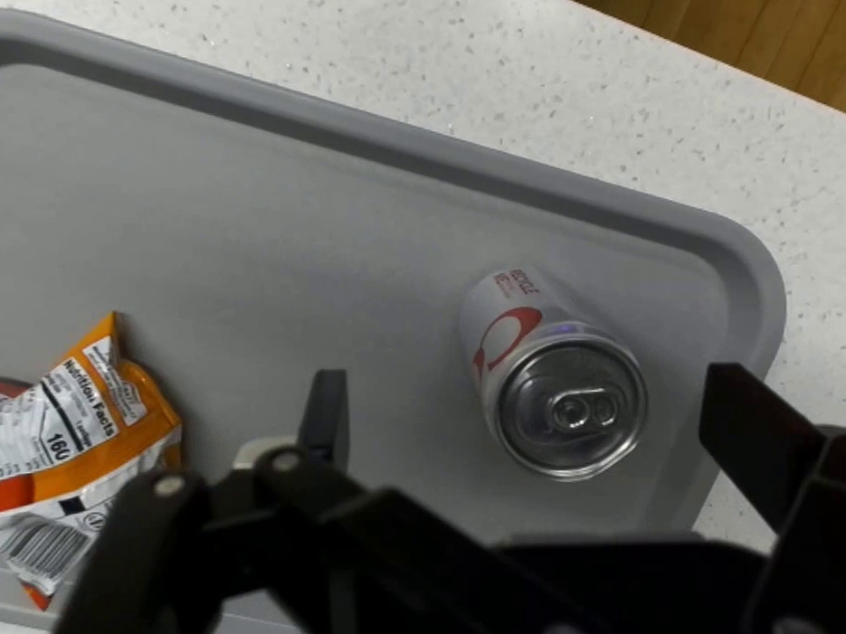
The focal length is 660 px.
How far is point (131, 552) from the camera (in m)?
0.090
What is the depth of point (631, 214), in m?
0.298
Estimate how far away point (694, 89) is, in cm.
29.9
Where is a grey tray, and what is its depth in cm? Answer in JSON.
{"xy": [111, 179], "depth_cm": 30.0}
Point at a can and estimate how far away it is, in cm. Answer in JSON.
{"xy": [558, 378], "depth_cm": 22.4}
